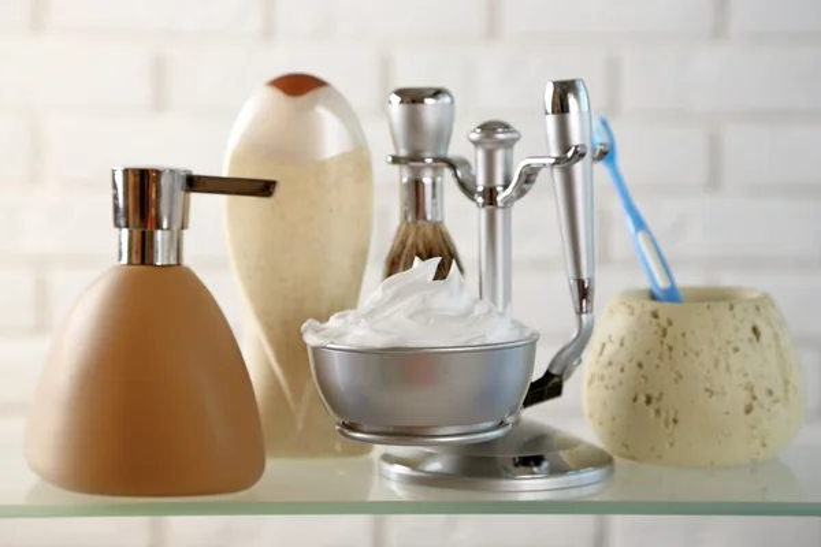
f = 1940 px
1. So how far is the chrome stand at (494, 207) from the shaving brush at (422, 179) (centimetres)?
3.5 cm
2. Quick one: depth of the silver bowl (centimetres)?
79.5 cm
3. Determine the distance from the soap dispenser at (148, 364) to point (43, 209). Give it in centimetres.
37.5 cm
